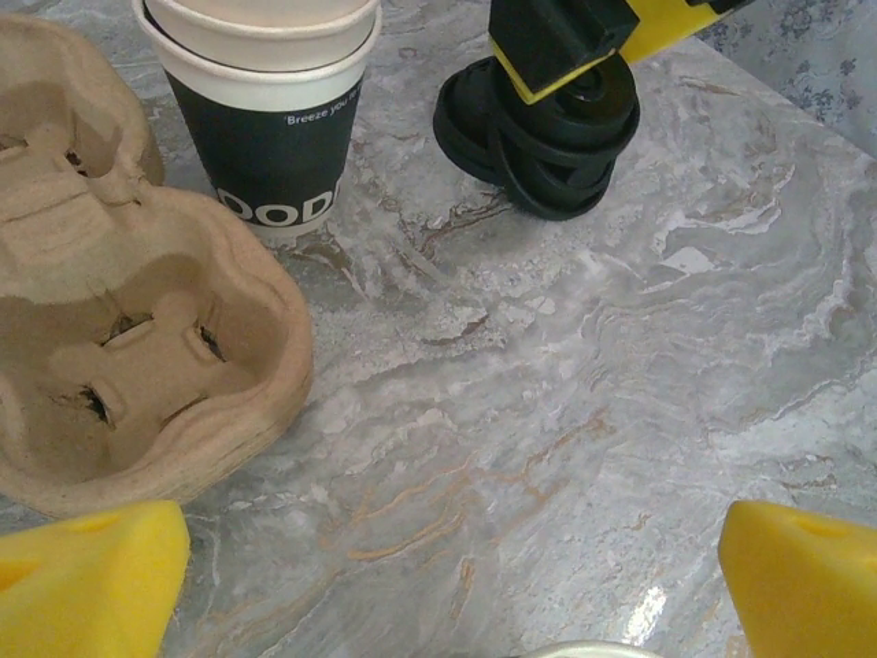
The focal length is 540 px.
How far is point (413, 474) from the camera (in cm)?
24.0
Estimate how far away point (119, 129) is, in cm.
21.2
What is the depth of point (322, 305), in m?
0.269
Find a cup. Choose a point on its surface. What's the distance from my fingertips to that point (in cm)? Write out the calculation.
Where the fingertips would meet: at (452, 532), depth ≈ 9.3 cm
Cup: at (291, 44), depth ≈ 17.7 cm
Ahead = object depth − fingertip depth = 17.7 − 9.3 = 8.4 cm
Right of the fingertips ≈ -5.2 cm
Down from the fingertips ≈ -12.9 cm
Straight-line distance = √(ahead² + right² + down²) = √(8.4² + (-5.2)² + (-12.9)²) = 16.2 cm
